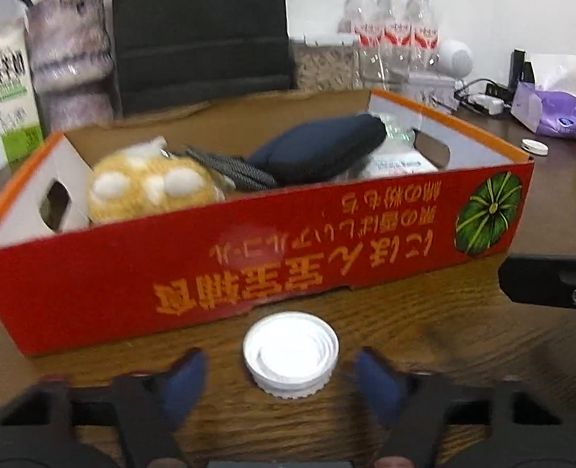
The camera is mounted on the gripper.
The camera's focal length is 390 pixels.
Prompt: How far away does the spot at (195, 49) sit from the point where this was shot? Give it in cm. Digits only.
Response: 51.0

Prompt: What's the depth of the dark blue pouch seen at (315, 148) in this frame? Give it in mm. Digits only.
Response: 235

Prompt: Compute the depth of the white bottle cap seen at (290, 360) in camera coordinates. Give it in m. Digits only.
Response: 0.161

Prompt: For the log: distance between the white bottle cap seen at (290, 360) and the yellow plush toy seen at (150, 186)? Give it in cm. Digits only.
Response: 15.7

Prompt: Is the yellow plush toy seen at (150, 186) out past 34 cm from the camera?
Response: no

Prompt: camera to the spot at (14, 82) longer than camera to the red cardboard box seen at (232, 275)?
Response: yes

